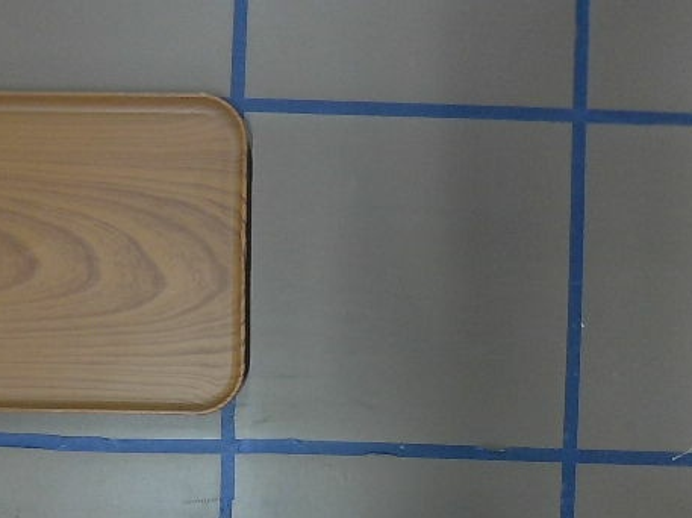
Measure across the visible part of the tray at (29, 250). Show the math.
Real size ≈ 22.3 cm
Edge pixels: (31, 409), (34, 94)
Apparent size = √((34 − 31)² + (409 − 94)²) = 315 px
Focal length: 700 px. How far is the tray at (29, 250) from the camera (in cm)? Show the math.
Depth = focal length × real size / apparent size = 700 × 22.3 / 315 = 49.6 cm
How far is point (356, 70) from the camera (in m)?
0.498
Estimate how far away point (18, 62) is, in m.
0.498
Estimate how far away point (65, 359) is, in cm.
49.8
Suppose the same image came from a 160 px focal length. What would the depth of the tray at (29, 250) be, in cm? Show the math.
Depth = focal length × real size / apparent size = 160 × 22.3 / 315 = 11.3 cm
